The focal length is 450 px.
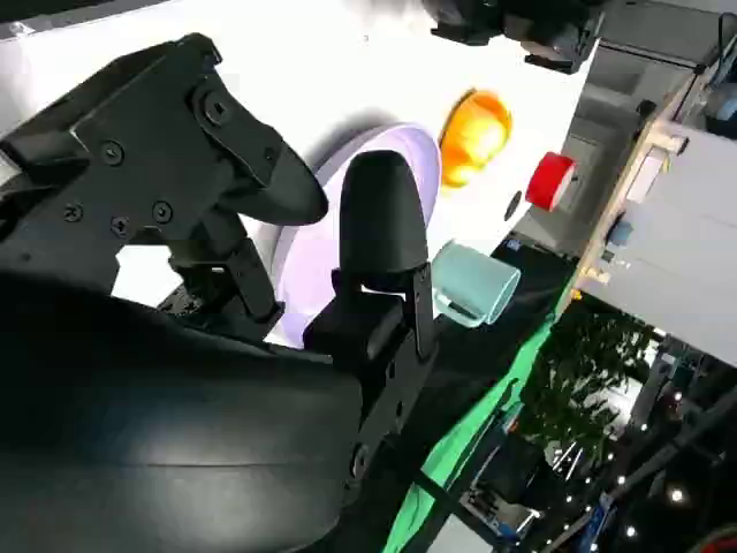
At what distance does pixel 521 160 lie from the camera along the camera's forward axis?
2.201ft

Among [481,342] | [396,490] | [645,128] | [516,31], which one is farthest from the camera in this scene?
[645,128]

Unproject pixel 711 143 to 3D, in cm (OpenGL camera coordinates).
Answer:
(137.7, 55.3, -179.5)

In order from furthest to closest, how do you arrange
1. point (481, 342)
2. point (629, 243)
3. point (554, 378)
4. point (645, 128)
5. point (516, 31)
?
1. point (554, 378)
2. point (629, 243)
3. point (645, 128)
4. point (481, 342)
5. point (516, 31)

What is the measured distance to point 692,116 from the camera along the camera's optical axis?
2.11m

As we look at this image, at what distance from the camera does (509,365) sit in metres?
1.02

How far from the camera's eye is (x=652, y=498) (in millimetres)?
4167

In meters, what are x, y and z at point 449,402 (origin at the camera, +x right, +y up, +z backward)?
(0.172, -0.258, -0.955)

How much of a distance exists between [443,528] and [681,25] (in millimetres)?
2190

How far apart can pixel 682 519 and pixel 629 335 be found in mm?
1757

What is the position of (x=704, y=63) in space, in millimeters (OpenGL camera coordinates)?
(1413, 915, -1882)

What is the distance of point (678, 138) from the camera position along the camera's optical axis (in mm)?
1798

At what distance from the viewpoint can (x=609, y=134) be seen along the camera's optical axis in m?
1.94

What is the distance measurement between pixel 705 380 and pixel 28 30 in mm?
4972

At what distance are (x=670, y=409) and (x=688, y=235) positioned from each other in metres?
2.85

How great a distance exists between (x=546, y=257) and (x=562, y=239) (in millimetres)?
1189

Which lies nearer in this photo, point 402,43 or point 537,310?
point 402,43

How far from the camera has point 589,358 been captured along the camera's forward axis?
388.6 centimetres

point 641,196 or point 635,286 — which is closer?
point 641,196

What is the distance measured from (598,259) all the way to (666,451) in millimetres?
2889

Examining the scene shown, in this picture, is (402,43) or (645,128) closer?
(402,43)

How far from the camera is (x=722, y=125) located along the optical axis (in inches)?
82.24

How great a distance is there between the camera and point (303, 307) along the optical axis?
35.1 cm
